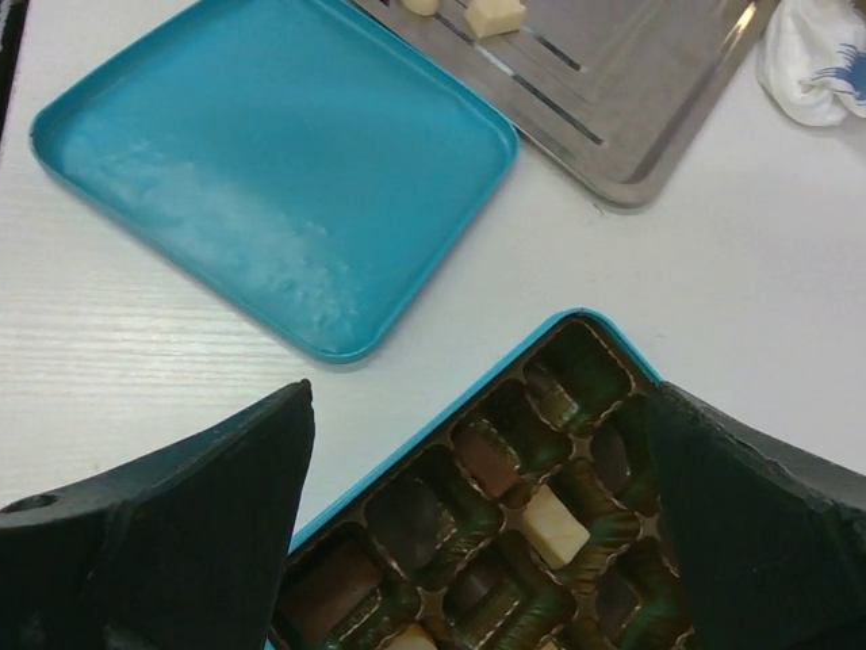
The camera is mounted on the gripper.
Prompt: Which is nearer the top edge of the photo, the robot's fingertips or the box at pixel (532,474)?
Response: the robot's fingertips

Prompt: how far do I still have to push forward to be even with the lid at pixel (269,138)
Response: 187 millimetres

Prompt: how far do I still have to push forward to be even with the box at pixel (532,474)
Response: 29 millimetres

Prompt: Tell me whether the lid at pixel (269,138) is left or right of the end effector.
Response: left

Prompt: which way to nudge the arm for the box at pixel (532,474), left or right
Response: right

